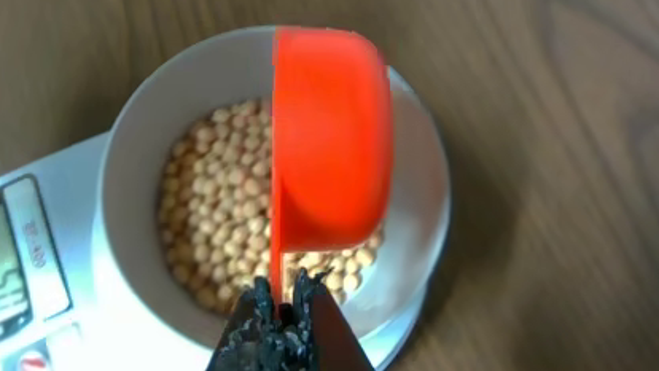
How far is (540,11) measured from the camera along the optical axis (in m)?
0.307

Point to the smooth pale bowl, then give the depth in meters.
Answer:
(124,156), 0.181 meters

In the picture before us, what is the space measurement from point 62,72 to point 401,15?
19.6 centimetres

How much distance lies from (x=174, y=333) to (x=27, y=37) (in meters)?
0.215

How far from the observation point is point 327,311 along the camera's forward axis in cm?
8.0

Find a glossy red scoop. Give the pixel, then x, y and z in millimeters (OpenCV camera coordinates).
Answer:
(333, 140), at (1, -9, 99)

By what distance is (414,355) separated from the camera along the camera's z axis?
24.6cm

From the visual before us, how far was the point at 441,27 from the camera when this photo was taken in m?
0.298

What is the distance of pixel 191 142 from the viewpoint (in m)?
0.212

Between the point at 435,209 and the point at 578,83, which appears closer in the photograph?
the point at 435,209

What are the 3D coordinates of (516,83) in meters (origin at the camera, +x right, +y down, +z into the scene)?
(0.101, -0.056, 0.291)

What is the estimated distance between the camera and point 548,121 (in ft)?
0.939

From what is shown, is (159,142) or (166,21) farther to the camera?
(166,21)

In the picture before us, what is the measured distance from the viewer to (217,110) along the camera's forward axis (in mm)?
217

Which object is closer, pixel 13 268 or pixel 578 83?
pixel 13 268

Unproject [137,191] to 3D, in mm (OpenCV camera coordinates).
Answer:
(-73, 2, 190)

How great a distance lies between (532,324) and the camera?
255mm

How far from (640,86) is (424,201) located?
185 millimetres

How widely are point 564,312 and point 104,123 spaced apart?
24.6 cm
